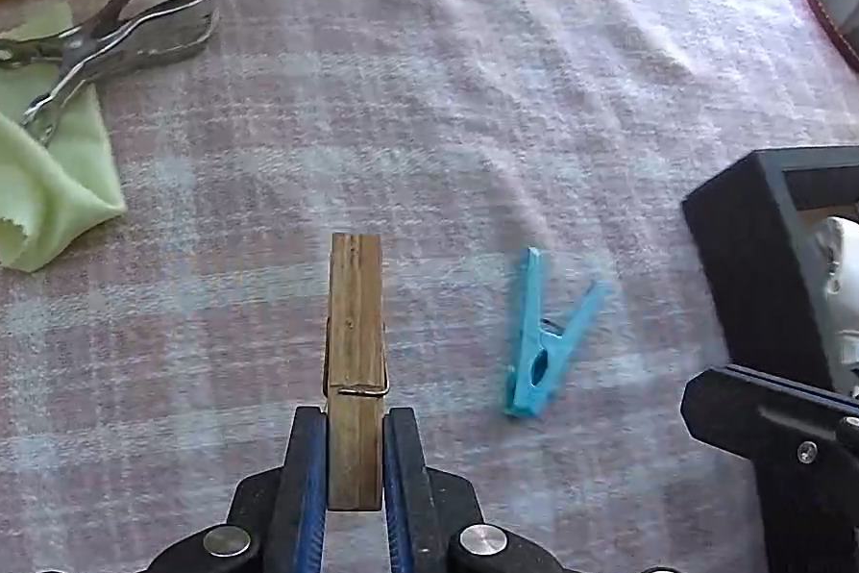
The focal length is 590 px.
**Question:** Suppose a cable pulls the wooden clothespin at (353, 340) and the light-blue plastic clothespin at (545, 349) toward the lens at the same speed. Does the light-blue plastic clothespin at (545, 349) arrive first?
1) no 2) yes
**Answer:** 1

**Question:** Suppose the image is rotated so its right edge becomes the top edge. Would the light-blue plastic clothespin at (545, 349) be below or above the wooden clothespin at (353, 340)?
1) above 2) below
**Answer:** 1

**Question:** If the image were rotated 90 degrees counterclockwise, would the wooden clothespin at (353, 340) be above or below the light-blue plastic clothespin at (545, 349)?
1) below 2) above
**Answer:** 1

